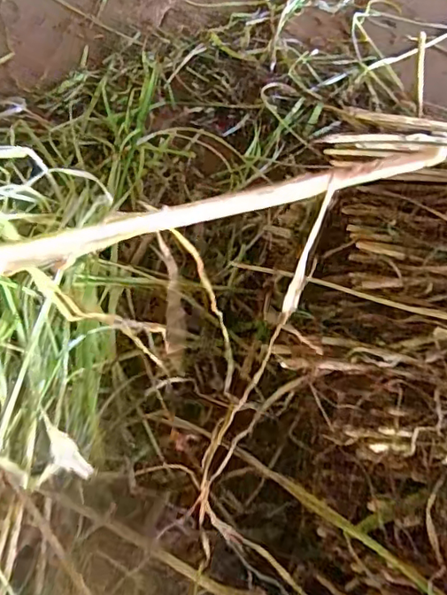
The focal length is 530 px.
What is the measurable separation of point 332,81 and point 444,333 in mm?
460

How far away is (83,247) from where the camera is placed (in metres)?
0.196

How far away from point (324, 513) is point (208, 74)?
0.536 meters

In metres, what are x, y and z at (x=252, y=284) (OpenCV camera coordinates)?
(0.029, -0.022, 0.589)

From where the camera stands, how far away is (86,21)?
0.727m

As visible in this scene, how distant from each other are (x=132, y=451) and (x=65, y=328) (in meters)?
0.120

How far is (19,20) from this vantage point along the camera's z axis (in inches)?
28.31

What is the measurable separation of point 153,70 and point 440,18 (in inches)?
18.95

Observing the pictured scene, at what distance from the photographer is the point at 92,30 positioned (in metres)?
0.720

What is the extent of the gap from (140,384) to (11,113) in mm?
382

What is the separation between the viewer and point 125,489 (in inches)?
19.93

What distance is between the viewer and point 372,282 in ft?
1.357

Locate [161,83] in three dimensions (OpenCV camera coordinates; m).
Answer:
(-0.087, -0.299, 0.694)

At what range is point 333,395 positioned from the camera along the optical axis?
409 mm

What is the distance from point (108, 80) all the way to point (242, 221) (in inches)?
11.66

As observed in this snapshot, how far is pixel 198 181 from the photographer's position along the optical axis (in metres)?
0.635

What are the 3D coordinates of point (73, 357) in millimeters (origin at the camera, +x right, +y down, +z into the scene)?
(-128, 43, 477)

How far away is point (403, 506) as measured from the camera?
393 millimetres
